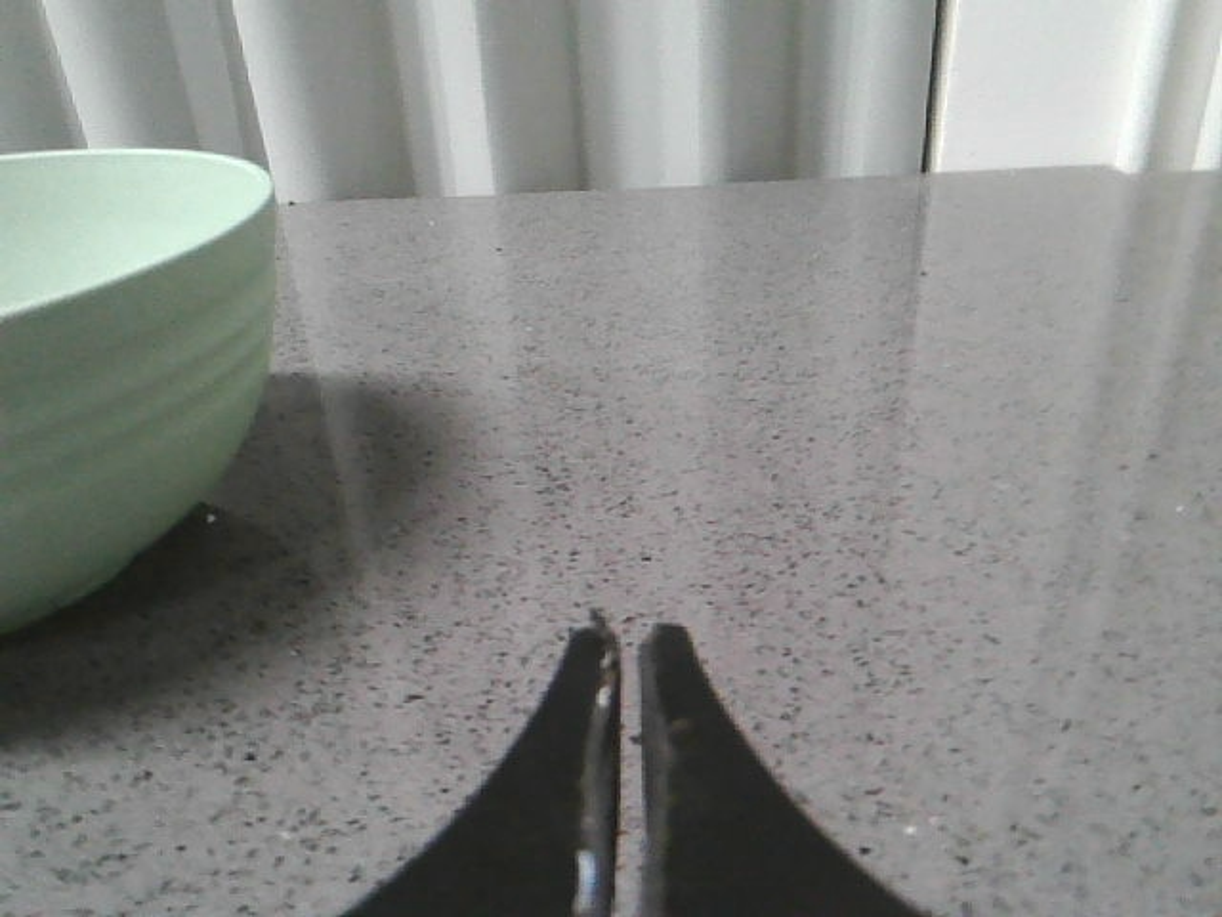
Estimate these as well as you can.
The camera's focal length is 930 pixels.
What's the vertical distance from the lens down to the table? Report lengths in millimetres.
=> 150 mm
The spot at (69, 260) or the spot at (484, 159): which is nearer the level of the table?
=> the spot at (484, 159)
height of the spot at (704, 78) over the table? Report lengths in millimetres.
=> 65 mm
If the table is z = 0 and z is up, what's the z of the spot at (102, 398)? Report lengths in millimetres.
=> 71 mm
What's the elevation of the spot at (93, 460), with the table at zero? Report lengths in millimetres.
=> 58 mm
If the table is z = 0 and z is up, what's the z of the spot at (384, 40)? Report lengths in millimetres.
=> 94 mm
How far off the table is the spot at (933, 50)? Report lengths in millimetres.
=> 74 mm
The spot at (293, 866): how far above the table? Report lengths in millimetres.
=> 0 mm
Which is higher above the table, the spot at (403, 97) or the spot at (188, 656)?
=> the spot at (403, 97)
